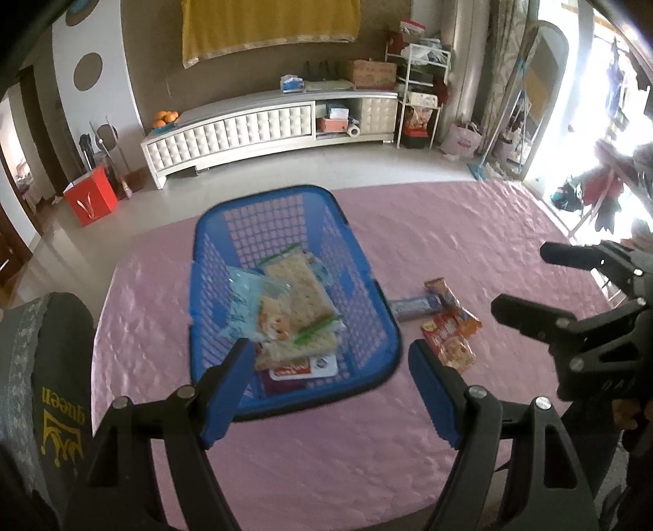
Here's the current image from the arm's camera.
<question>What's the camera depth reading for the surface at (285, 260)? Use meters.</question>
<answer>about 0.341 m</answer>
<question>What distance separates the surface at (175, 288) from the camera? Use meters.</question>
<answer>about 0.370 m</answer>
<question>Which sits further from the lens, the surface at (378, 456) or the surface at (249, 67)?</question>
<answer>the surface at (249, 67)</answer>
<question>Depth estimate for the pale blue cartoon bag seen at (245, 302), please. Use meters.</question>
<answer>about 0.264 m</answer>
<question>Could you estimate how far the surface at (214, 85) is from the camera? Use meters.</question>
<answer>about 1.220 m</answer>
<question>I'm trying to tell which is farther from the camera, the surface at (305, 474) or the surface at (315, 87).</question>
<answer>the surface at (315, 87)</answer>
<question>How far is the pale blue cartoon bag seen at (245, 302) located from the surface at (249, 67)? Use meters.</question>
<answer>about 1.751 m</answer>
